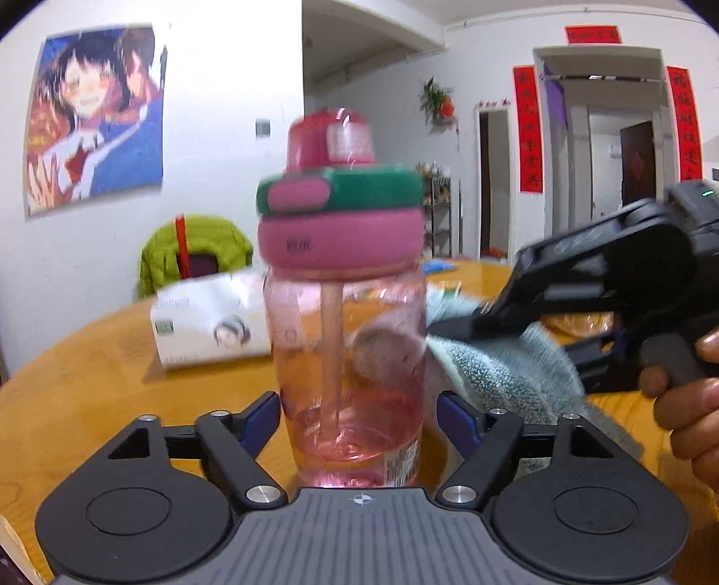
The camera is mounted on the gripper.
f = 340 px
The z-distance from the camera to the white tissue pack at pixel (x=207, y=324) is 12.5 in.
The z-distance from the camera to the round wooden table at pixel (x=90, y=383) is 11.2 in.
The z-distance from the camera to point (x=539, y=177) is 90.1 in.
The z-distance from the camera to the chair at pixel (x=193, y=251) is 50.5 in.
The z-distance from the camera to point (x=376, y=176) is 4.1 in.
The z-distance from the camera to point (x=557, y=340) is 13.7 in.
